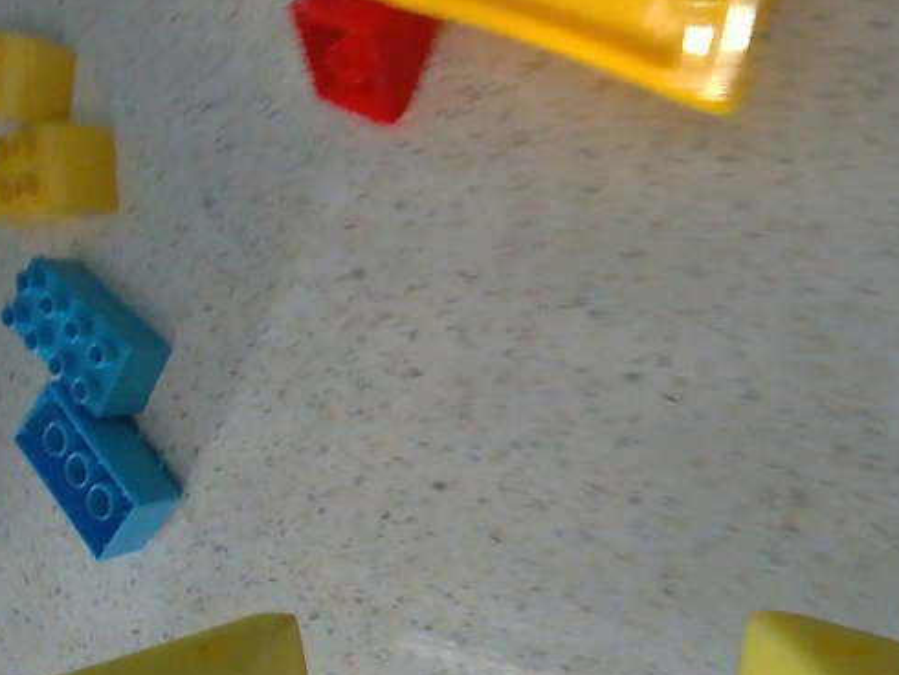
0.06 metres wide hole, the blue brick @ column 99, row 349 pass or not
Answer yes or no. yes
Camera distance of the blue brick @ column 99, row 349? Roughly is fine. Approximately 0.26 metres.
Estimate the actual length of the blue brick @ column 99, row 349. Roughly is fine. I'd guess 0.07 metres.
